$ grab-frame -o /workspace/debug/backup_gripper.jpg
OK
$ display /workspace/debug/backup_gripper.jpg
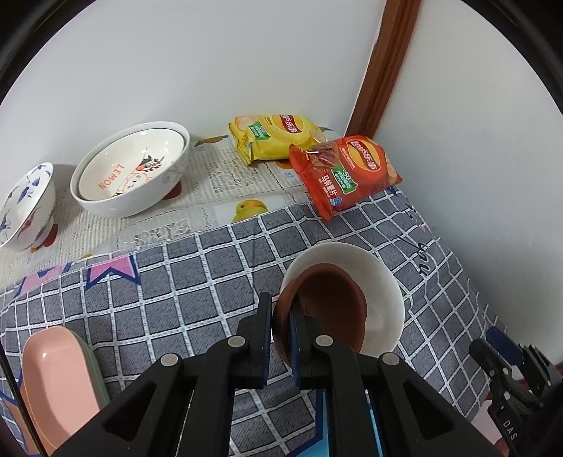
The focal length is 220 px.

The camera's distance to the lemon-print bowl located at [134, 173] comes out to 11.2 inches.
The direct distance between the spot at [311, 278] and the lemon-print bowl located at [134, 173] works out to 13.1 inches.
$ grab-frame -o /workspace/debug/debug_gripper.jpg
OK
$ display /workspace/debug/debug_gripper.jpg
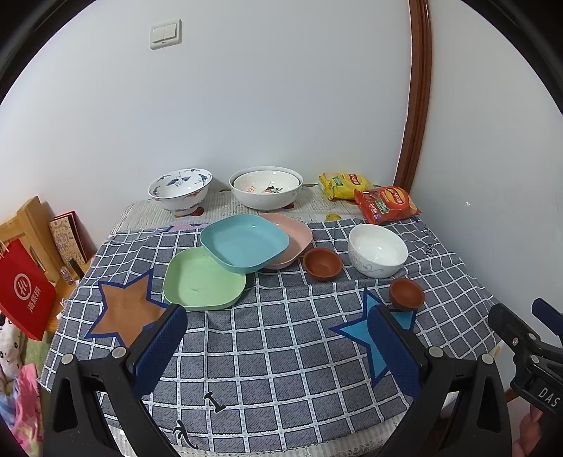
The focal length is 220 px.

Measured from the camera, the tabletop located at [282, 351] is 10.9 inches away.
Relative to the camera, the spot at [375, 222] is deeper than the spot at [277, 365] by 9.1 inches.
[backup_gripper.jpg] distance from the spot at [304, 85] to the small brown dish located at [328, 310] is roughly 17.9 inches
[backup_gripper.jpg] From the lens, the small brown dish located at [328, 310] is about 5.1 inches away.
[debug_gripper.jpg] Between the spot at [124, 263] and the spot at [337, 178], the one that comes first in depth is the spot at [124, 263].
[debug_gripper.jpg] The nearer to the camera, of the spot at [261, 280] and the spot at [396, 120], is the spot at [261, 280].
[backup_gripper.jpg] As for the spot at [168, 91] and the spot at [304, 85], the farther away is the spot at [304, 85].
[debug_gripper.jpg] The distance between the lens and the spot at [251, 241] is 15.9 inches.
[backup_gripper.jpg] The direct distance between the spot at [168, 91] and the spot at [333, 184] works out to 12.6 inches.
